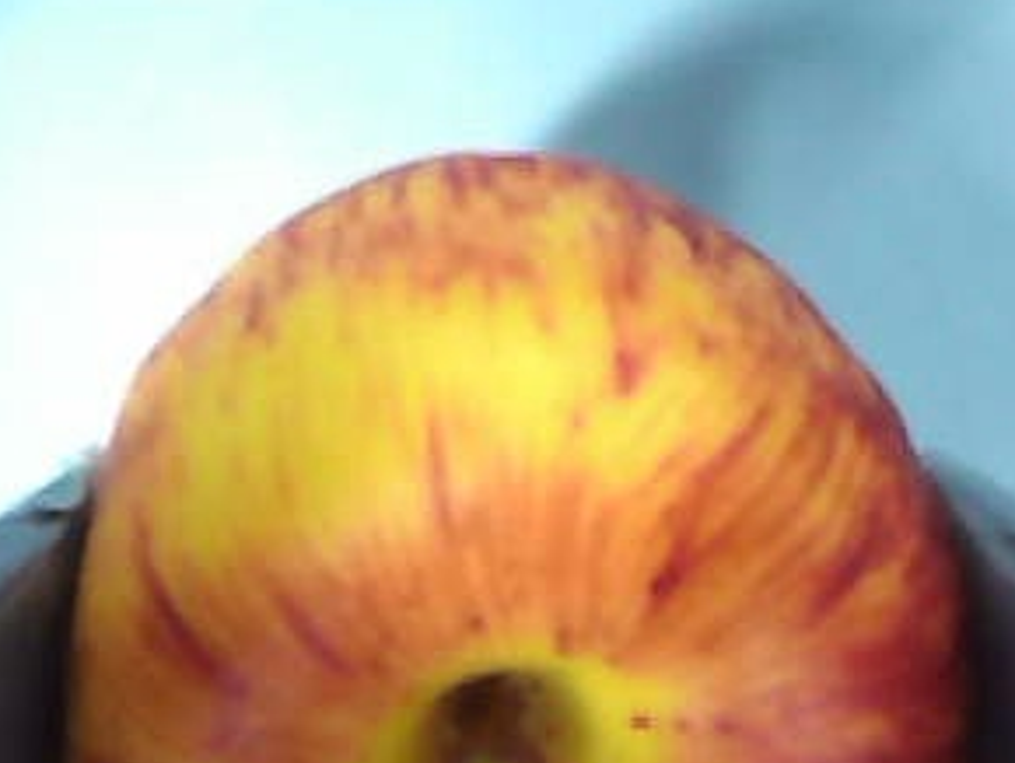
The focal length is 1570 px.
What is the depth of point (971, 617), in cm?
11.5
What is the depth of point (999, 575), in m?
0.111
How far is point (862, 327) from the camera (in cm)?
18.2
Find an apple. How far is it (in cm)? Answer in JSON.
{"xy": [516, 579], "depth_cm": 9.5}
